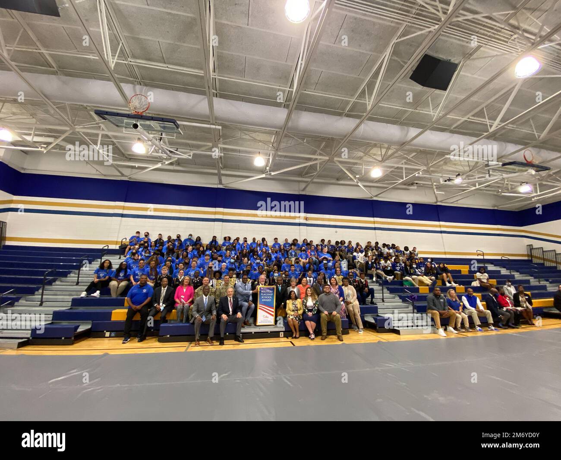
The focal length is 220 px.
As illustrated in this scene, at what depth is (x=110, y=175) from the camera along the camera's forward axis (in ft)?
41.2

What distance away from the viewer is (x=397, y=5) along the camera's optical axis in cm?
490

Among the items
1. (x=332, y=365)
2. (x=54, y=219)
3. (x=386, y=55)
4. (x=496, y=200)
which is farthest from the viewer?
(x=496, y=200)

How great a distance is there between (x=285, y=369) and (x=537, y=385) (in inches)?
152

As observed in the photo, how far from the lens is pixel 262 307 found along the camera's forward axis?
250 inches

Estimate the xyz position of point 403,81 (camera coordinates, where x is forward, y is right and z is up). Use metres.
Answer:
(7.27, 3.99, 4.81)

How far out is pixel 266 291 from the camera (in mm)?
6523

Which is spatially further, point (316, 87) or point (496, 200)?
point (496, 200)

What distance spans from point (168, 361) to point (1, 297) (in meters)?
6.83

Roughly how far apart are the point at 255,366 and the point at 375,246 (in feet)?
38.5

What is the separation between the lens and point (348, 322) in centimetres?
695

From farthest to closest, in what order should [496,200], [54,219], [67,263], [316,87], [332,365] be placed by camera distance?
1. [496,200]
2. [54,219]
3. [67,263]
4. [316,87]
5. [332,365]

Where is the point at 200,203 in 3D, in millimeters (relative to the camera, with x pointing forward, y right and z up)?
(13406, -4828, 1605)

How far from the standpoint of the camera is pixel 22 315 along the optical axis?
5.73 meters

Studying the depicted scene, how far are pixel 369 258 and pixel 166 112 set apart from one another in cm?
1047

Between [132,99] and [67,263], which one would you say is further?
[67,263]

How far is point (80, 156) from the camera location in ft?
38.8

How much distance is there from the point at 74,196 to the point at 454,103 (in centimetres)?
1819

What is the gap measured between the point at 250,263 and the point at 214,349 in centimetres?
422

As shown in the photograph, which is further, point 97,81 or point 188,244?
point 188,244

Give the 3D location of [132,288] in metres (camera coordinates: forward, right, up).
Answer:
(5.95, -3.93, -1.55)

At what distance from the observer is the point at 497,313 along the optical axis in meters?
7.62

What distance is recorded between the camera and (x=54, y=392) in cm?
298
